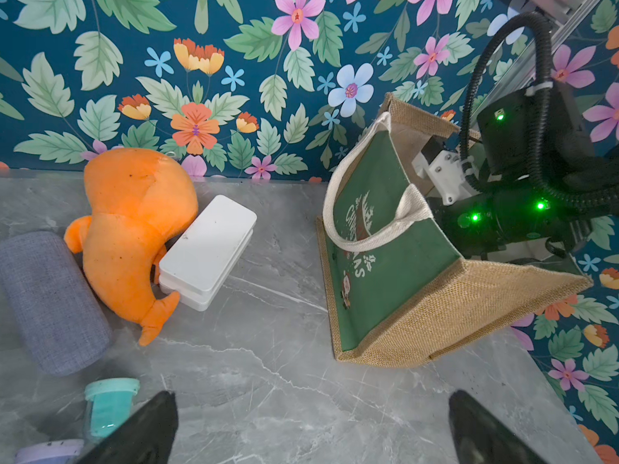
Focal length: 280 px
How far past the fingertips, in the pointing direction, is the orange plush in meters?
Answer:
0.225
What left-right shift would put the TCP in line with the teal hourglass in meters? Positive means left.
Answer:
0.191
Looking at this frame, how far are the fingertips from the grey fabric case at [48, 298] in meters?
Answer:
0.315
right of the claw: the canvas bag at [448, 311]?
Answer:
Yes.
Along the gripper's pointing direction, would the white box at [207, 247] lie beyond a 0.11 meters advance?
Answer:
Yes.
